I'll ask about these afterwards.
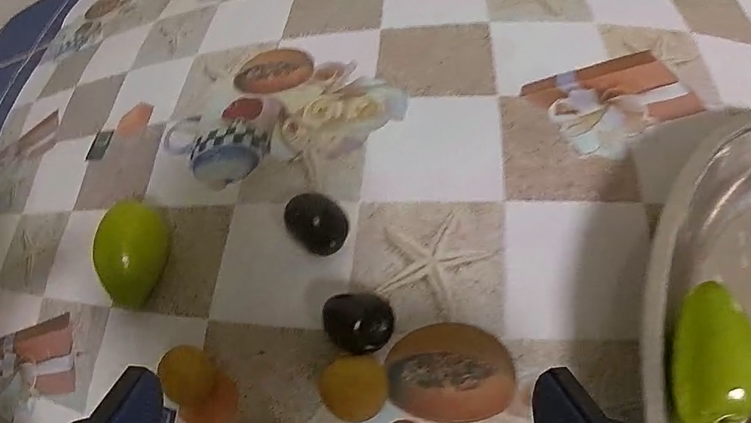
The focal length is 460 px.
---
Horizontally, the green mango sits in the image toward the right.
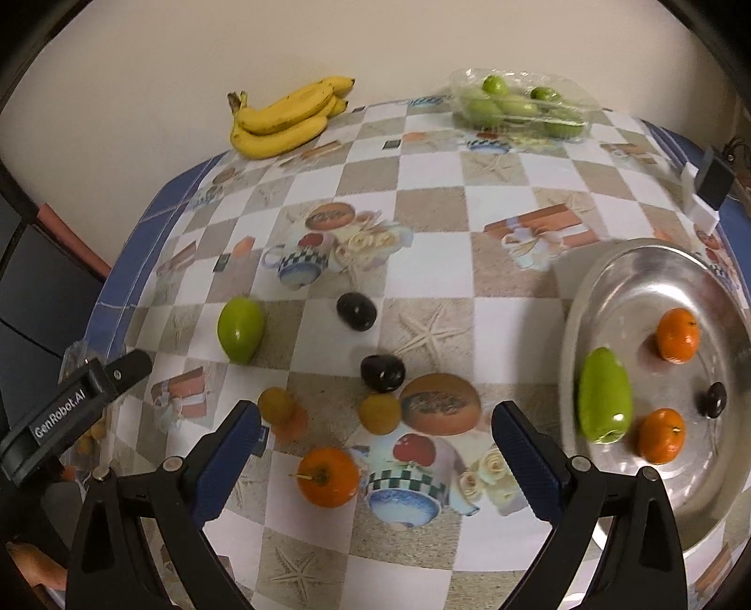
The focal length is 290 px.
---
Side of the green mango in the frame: right.
